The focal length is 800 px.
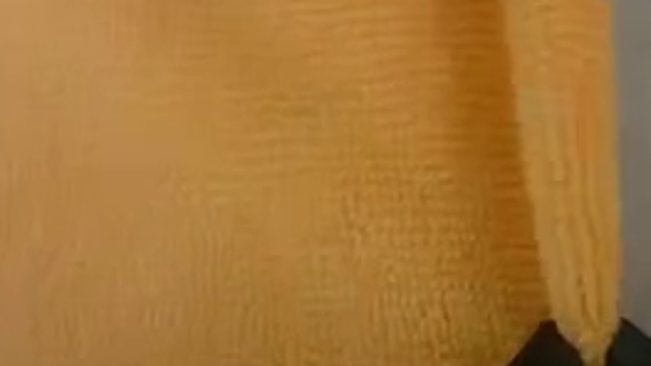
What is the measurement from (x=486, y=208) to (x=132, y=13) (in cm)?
6.9

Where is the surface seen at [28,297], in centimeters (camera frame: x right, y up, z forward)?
(-4.8, -2.0, 14.8)

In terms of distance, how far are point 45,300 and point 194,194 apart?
0.102ft

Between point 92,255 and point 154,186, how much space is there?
0.016 m

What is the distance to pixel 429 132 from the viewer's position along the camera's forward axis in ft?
0.423

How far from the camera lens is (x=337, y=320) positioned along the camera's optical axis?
0.428ft

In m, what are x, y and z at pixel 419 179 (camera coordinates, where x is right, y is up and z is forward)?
(0.015, 0.001, 0.129)

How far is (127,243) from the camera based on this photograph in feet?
0.470

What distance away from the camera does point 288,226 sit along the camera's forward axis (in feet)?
0.441

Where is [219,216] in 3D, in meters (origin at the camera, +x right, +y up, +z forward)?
(-0.017, -0.006, 0.138)

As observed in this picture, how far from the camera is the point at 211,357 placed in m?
0.136

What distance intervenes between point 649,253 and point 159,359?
8.2cm

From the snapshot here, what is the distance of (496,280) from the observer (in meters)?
0.124

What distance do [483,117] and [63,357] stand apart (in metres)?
0.080

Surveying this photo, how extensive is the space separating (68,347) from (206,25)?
58mm

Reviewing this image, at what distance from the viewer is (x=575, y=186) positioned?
0.380ft

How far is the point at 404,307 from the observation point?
127mm

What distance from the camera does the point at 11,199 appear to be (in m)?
0.151
